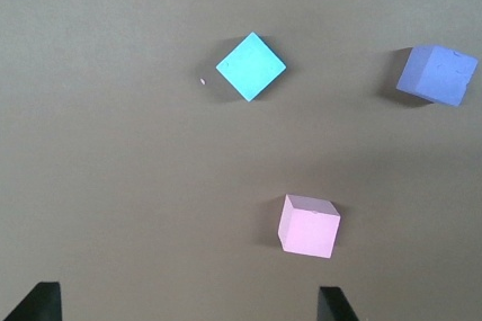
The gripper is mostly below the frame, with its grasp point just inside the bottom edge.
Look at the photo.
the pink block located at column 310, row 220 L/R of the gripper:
right
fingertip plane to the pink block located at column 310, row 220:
392 millimeters
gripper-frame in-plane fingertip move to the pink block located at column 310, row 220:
129 millimeters right / 71 millimeters down
